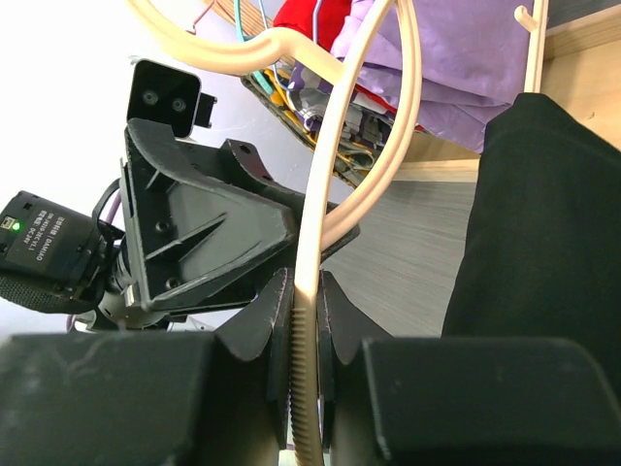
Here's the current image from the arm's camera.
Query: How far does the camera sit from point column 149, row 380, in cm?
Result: 3.2 cm
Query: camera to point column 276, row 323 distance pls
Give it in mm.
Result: 89 mm
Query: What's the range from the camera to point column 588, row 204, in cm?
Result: 15.9 cm
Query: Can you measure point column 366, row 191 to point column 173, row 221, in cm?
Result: 9.3 cm
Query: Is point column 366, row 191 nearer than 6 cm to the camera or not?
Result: No
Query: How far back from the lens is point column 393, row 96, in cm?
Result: 44.9 cm
